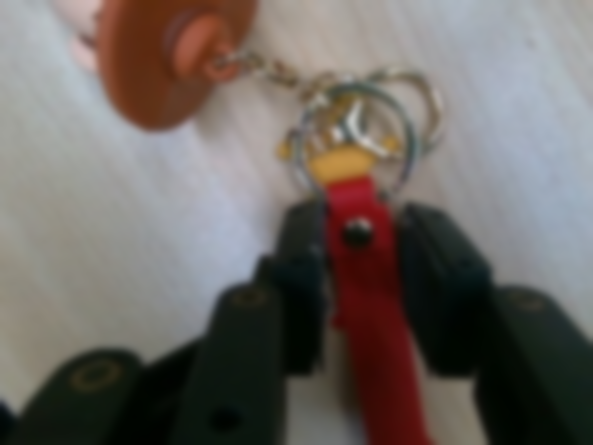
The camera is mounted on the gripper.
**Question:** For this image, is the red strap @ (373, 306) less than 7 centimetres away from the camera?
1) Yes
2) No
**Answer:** 2) No

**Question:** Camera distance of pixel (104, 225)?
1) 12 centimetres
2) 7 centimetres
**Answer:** 1) 12 centimetres

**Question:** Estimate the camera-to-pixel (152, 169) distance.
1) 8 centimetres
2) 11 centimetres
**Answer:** 2) 11 centimetres

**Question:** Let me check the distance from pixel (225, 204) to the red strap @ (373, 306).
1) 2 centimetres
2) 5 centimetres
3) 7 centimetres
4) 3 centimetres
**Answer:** 2) 5 centimetres

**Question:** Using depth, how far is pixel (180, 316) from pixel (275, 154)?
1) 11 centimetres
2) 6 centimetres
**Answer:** 2) 6 centimetres

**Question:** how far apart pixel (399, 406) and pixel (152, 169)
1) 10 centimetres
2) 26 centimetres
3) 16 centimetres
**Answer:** 1) 10 centimetres

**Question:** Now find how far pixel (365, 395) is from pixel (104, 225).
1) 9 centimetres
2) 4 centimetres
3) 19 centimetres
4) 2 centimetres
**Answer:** 1) 9 centimetres

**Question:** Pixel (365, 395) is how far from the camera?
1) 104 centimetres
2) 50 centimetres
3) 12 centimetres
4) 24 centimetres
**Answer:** 3) 12 centimetres

